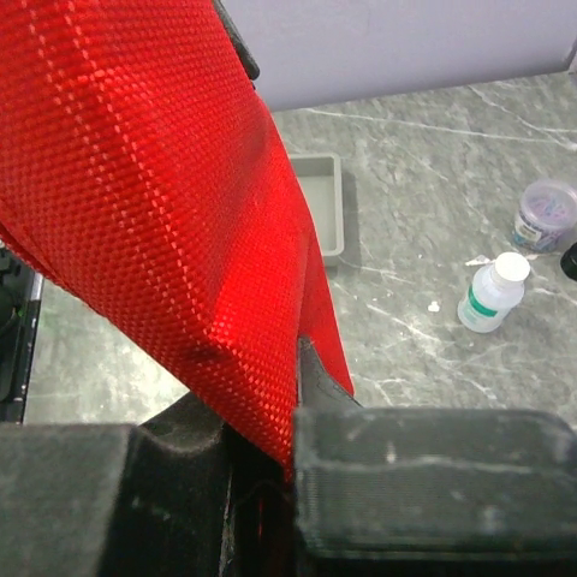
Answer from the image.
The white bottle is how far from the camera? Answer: ~0.414 m
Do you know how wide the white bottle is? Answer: ~0.043 m
